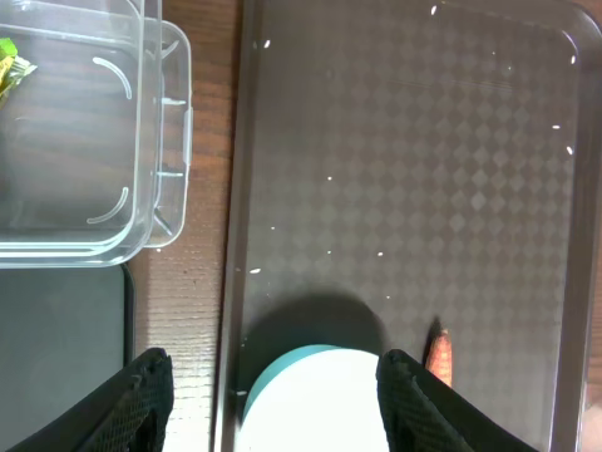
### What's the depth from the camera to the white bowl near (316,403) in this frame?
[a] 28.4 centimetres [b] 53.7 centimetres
a

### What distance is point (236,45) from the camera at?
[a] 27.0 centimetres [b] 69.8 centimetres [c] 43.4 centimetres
a

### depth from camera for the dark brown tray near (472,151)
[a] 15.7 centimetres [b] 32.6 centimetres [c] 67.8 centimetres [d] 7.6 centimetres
b

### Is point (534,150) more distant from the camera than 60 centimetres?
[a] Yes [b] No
b

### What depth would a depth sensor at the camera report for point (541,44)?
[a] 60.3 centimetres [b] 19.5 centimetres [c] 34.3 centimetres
c

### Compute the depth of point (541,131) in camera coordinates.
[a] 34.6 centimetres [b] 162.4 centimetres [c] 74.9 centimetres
a

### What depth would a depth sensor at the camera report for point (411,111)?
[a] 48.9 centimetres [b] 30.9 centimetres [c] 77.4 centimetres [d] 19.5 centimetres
b

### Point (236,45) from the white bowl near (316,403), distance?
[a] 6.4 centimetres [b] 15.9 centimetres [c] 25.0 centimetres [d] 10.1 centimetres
c

